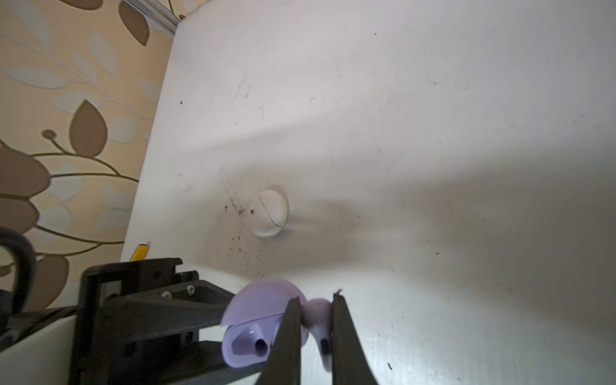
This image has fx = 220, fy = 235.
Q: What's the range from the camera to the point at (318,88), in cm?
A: around 25.8 centimeters
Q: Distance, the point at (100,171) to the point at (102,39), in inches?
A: around 10.8 inches
